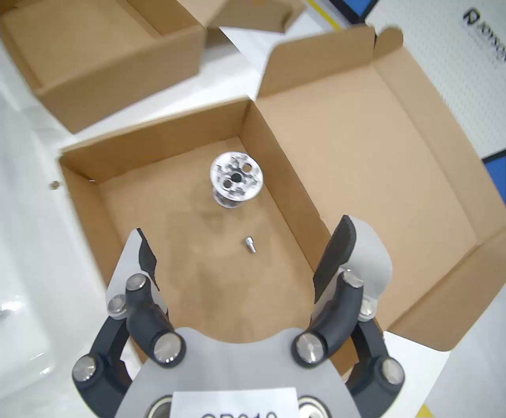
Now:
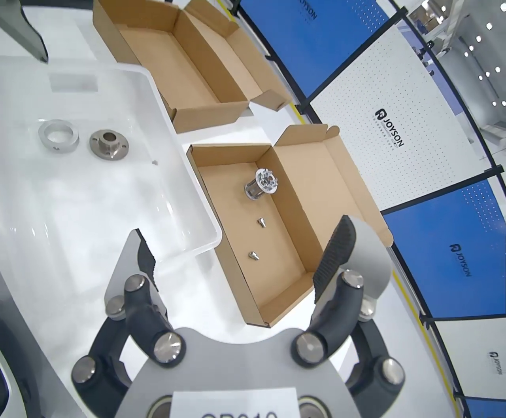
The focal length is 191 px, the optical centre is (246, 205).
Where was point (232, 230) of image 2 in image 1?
[188, 271]
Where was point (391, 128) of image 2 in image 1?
[490, 35]
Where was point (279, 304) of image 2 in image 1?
hidden
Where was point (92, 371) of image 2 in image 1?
on the gripper
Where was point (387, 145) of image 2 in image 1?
[487, 61]
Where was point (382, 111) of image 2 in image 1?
[472, 11]
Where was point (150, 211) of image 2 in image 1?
[42, 267]
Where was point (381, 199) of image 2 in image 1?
[482, 143]
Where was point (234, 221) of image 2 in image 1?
[192, 255]
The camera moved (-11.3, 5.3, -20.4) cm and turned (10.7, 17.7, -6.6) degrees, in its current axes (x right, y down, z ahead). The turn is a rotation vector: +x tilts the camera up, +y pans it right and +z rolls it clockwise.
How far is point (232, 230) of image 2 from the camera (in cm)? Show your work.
Same point in image 1: (188, 271)
Lens distortion: small
With the camera's turn undone = (188, 271) rotated by (-10.7, -17.7, 6.6) degrees = (92, 318)
Parallax in x = 92 - 232 = -140 px
Pixels from centre = 92 - 246 = -154 px
Depth = (focal length · move right - pixels from centre · move ahead) / parallax = (191 · (-11.3) - (-154) · (-20.4)) / (-140) = (-2158.3 - 3141.6) / (-140) = -5299.9 / (-140) = 37.9 cm
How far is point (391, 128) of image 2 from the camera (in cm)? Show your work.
Same point in image 1: (490, 35)
Lens distortion: too large to triangulate
Estimated depth ≈ 159.4 cm
